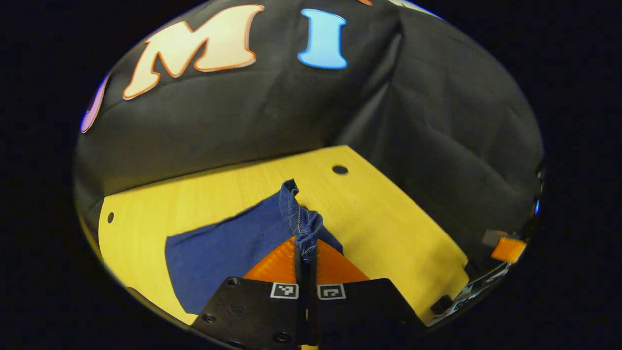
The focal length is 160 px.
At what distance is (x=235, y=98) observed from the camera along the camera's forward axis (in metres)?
0.27

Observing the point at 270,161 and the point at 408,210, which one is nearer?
the point at 408,210

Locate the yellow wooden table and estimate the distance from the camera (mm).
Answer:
(388, 218), 320 mm

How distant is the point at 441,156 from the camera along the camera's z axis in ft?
1.20

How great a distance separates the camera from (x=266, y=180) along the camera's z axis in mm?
391

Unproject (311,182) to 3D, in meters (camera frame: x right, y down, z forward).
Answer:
(0.001, 0.023, 0.404)

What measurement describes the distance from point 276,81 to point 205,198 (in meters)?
0.34

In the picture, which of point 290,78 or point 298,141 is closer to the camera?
point 290,78

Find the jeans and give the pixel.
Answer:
(229,248)

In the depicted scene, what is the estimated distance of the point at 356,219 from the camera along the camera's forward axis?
32.3 centimetres

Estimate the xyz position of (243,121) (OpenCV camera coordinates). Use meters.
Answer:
(-0.148, -0.135, 0.310)

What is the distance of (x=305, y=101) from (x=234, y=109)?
165mm

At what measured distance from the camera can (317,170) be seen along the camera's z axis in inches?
17.50

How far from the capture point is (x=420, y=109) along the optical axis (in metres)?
0.37

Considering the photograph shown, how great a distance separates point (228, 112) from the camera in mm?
278

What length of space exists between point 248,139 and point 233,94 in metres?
0.13

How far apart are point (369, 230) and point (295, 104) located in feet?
1.17

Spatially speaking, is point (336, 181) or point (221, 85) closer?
point (221, 85)

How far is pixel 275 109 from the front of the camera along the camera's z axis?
12.77 inches
